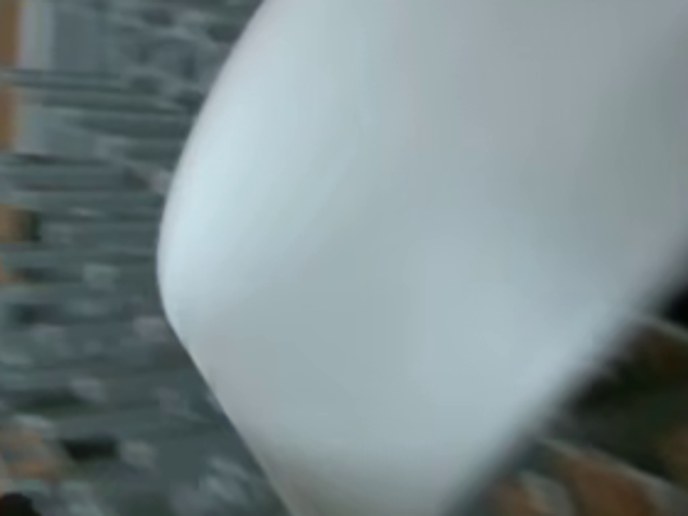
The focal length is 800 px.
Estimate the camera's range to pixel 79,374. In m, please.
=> 0.524 m
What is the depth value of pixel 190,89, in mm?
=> 405 mm
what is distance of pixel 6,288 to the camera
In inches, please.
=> 19.9 in
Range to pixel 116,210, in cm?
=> 48.9 cm
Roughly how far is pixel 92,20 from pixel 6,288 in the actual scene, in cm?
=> 18.5 cm
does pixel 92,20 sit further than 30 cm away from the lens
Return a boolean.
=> true
